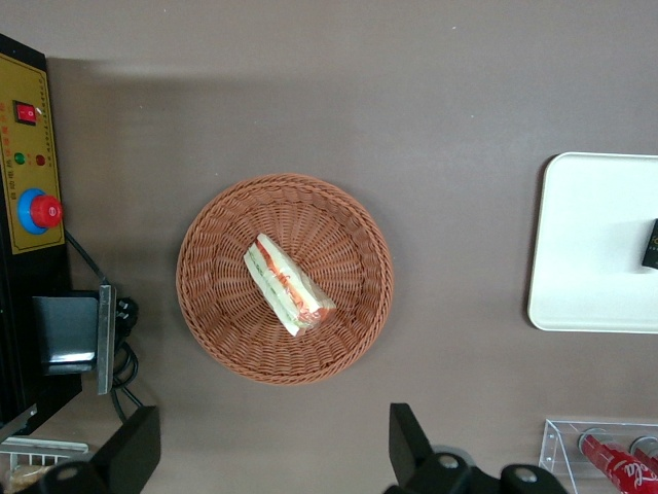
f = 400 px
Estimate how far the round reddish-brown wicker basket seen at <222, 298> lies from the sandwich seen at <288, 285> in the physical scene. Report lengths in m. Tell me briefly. roughly 0.141 metres
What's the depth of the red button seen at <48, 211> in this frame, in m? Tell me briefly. Approximately 0.511 metres.
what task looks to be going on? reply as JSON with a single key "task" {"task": "picking up or placing a wrapped sandwich in a wicker basket"}
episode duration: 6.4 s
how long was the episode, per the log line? 6.4 s
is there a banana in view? No, there's no banana in view.
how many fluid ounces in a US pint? 16 fluid ounces
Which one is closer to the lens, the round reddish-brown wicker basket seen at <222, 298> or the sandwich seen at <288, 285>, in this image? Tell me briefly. The sandwich, by the look of it.
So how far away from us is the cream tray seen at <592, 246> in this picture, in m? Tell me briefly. Around 0.589 metres.
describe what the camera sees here A wrapped sandwich sits in a round wicker basket on a grey surface, with a black and yellow control panel on the left, a white tray on the right, red cans in a clear holder at lower right, and black gripper parts along the bottom edge.
